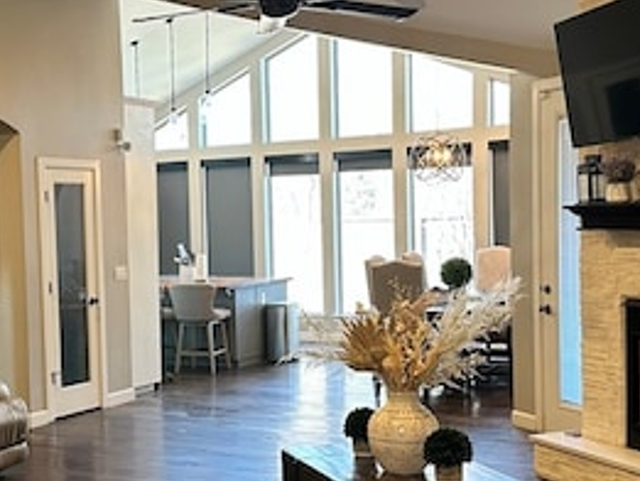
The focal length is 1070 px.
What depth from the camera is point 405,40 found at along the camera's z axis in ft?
26.3

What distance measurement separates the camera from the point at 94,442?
24.0 ft

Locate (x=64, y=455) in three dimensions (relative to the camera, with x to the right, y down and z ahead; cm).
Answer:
(-169, 143, 696)

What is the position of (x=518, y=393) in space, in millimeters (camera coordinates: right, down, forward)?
(1397, 1092, 7721)

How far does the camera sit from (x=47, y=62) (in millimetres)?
8307

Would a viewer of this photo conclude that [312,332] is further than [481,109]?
No

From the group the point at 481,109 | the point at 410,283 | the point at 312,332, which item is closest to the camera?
the point at 312,332

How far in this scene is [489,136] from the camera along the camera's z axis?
1180 cm

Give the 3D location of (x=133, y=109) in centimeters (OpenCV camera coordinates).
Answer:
(-170, -119, 973)

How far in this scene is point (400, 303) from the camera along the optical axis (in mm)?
4134

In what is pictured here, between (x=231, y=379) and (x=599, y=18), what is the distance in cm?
585

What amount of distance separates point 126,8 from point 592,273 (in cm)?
687

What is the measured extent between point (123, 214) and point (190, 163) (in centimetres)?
486

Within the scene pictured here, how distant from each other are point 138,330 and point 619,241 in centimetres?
494

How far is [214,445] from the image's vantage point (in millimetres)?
7132

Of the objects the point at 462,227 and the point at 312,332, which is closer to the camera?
the point at 312,332

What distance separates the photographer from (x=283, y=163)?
13.3m

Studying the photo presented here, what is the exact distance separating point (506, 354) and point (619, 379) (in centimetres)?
375

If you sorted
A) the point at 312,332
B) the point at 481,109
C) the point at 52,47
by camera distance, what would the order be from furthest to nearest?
the point at 481,109
the point at 52,47
the point at 312,332

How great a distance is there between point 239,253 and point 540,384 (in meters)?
6.78

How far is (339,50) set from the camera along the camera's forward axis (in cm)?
1279

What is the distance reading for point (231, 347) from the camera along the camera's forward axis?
11.2m
